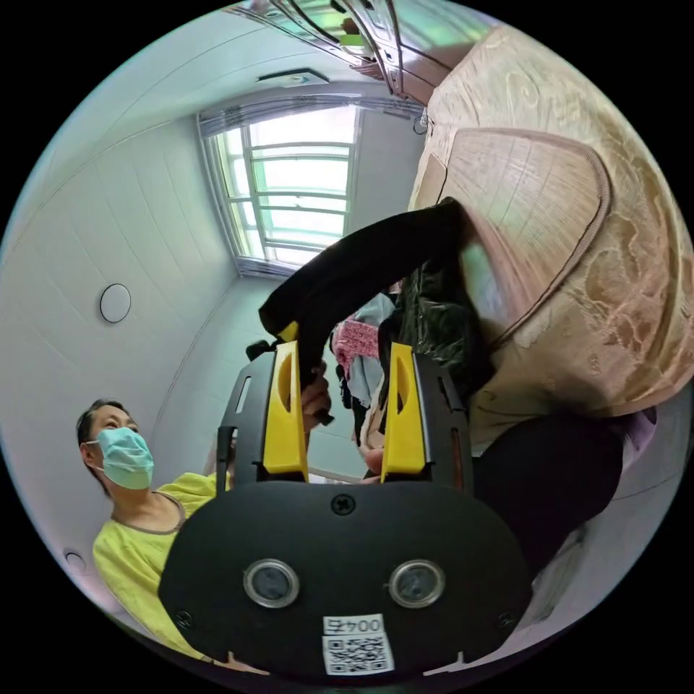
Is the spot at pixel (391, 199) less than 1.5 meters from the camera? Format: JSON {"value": false}
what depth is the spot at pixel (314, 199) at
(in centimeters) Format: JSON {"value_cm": 223.7}
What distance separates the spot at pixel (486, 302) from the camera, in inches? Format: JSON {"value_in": 11.0}
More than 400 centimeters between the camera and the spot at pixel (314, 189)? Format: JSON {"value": false}
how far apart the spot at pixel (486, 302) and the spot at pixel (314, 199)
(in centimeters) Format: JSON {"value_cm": 284.8}
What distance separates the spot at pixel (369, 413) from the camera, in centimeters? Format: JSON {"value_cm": 120.7}
